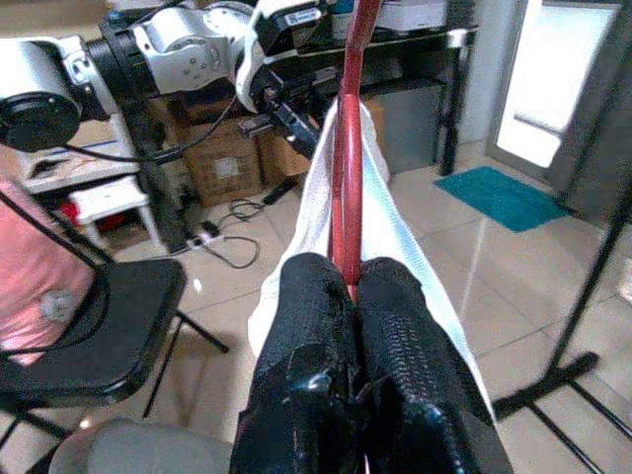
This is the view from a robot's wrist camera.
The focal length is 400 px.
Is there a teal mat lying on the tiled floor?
Yes, there is.
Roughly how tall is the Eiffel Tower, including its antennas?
The Eiffel Tower is about 330 metres tall.
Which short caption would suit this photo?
A gripper with two black fingers holds a red rod-like object with white fabric hanging around it.
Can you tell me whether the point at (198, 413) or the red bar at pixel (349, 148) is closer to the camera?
the red bar at pixel (349, 148)
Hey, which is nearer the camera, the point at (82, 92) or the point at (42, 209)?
the point at (82, 92)
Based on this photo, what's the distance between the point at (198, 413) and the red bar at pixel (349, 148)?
1.067m
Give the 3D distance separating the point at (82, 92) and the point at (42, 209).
0.715m
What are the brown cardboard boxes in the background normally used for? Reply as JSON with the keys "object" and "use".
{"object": "cardboard box", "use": "storing or shipping things"}
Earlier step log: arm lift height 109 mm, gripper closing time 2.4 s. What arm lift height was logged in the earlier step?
109 mm
